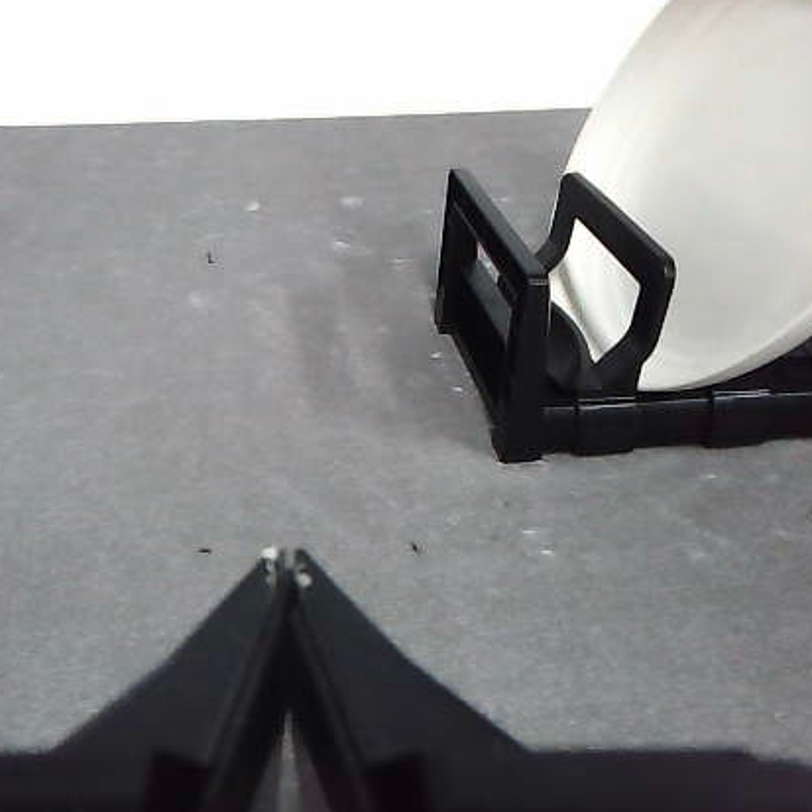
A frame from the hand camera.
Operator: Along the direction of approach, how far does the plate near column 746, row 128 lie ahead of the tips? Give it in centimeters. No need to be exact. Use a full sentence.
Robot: Counting only the direction the gripper points, the plate near column 746, row 128 is ahead of the jaw tips by 27 centimeters.
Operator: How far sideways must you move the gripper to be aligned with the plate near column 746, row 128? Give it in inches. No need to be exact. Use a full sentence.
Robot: The horizontal offset in the image from the tool tip to the plate near column 746, row 128 is 8 inches right.
